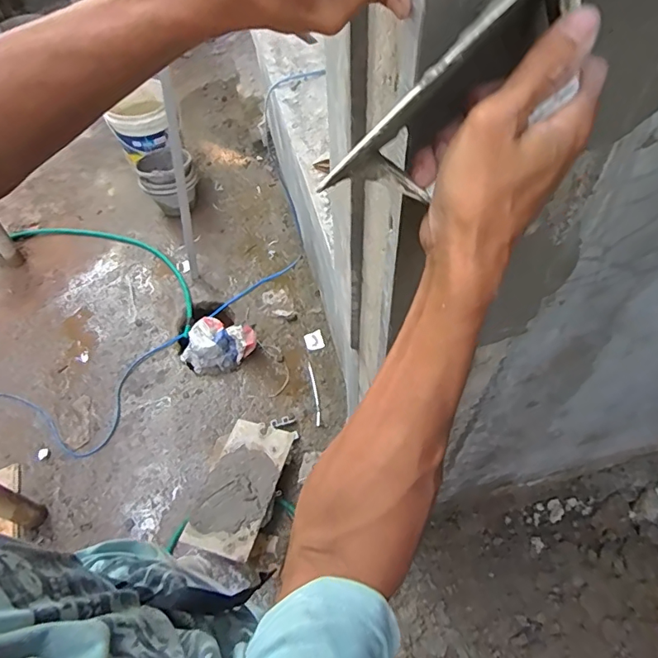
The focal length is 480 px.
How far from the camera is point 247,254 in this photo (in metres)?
2.109

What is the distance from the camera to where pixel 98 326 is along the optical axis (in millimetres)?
1880

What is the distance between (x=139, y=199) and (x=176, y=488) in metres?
1.454

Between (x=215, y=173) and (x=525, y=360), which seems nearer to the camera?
(x=525, y=360)

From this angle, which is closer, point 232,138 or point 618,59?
point 618,59

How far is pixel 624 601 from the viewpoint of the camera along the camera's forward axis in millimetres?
1218

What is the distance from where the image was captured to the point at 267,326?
1864 mm

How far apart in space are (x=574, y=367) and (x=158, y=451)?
1306 mm

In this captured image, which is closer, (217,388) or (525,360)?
(525,360)

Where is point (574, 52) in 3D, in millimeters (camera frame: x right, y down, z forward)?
(116, -131, 225)

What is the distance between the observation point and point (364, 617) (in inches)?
11.04

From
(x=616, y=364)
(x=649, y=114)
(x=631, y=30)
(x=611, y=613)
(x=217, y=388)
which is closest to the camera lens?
(x=631, y=30)

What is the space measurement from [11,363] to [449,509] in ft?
5.393

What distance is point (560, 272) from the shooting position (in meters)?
0.511

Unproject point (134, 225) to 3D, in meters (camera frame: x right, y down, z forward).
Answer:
(-0.913, -0.487, 2.233)

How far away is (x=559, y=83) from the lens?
0.234 m

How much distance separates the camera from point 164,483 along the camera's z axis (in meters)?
1.492

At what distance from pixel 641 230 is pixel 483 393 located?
1.082ft

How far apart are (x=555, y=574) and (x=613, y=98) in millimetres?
1314

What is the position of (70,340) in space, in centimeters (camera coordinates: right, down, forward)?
(-99.5, 4.6, 183.4)

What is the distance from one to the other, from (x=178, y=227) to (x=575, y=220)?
2034 millimetres

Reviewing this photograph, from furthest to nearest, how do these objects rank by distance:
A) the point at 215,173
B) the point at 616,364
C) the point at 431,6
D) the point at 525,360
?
the point at 215,173 → the point at 616,364 → the point at 525,360 → the point at 431,6

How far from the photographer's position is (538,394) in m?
0.782
